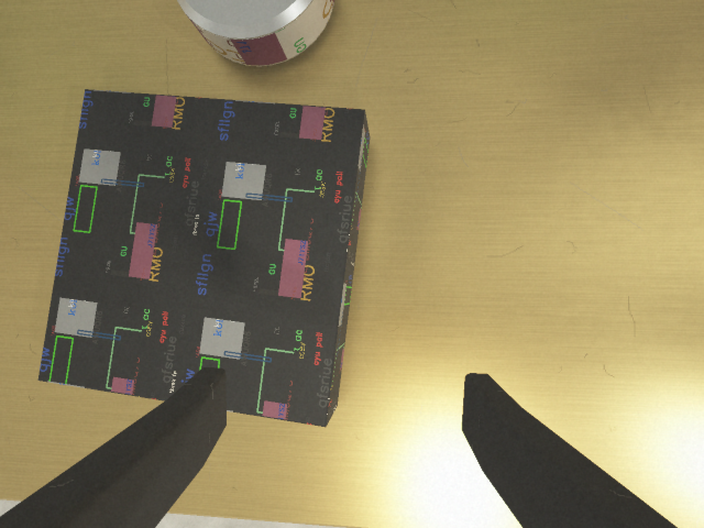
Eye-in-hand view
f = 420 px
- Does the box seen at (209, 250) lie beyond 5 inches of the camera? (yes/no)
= yes
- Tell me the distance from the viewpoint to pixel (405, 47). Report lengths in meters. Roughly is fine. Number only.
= 0.24
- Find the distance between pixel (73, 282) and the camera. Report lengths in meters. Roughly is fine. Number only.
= 0.21
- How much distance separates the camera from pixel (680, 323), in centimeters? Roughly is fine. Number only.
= 21
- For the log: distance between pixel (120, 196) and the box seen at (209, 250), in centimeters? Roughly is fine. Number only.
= 5
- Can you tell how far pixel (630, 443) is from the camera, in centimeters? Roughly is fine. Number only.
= 21
